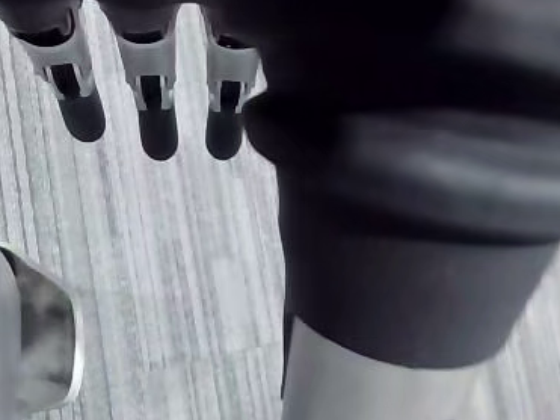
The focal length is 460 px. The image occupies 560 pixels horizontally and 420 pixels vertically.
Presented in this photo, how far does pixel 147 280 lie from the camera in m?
0.440

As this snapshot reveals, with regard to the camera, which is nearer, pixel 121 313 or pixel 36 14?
pixel 36 14

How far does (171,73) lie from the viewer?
14.5 centimetres

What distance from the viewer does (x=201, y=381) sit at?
45.5cm

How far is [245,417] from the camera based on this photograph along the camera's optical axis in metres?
0.475

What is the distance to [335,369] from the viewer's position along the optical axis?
0.248 ft

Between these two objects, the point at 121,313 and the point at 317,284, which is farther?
the point at 121,313

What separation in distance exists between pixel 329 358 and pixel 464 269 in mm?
26

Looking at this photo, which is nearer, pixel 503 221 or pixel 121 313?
pixel 503 221

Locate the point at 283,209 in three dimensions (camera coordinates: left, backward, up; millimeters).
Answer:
(0, -70, 0)

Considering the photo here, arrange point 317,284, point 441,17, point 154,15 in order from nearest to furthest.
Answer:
1. point 441,17
2. point 317,284
3. point 154,15

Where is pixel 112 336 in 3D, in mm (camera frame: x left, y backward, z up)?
(157, -413, -118)

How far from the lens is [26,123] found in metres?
0.399

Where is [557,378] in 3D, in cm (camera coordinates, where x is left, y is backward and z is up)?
(-47.6, -82.5, -29.1)

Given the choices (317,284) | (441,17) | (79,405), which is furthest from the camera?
(79,405)

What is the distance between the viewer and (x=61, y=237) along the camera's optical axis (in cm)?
40.0

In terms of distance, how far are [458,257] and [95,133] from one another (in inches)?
4.99

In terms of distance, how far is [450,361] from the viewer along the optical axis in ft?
0.244

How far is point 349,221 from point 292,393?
0.044m

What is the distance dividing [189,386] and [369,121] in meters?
0.445

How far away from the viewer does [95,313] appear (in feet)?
1.339

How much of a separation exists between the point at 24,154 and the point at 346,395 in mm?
406
